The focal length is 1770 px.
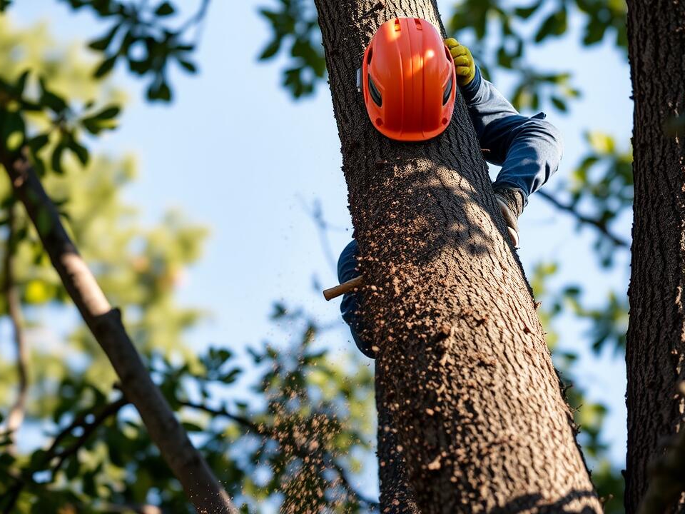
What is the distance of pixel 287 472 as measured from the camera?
5.82m

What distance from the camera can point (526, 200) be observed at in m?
5.17

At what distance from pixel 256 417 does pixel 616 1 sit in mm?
4381

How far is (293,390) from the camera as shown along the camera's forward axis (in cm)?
666

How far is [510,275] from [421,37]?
3.24 ft

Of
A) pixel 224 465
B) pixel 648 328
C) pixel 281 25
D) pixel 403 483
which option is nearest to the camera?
pixel 648 328

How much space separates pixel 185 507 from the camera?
8.21 meters

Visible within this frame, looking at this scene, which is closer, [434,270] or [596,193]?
[434,270]

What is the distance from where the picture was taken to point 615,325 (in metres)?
11.8

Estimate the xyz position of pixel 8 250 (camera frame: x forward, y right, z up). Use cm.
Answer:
(882, -167, 3)

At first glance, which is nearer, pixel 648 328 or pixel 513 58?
pixel 648 328

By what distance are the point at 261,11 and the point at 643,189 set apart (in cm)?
598

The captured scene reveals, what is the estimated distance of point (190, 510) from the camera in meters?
8.16

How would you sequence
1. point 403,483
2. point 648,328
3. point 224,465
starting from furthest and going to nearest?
point 224,465 → point 403,483 → point 648,328

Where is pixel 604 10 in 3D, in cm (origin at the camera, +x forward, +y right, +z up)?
(1023, 152, 143)

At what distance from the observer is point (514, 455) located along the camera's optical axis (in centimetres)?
303

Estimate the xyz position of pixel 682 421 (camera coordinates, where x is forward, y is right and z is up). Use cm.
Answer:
(336, 65, -31)

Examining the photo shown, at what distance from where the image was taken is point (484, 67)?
10204 millimetres

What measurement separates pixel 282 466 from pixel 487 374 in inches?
107

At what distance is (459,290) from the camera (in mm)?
3528

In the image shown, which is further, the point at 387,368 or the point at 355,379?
the point at 355,379

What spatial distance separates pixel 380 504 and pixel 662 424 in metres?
1.52

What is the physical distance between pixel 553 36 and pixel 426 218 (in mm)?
5992
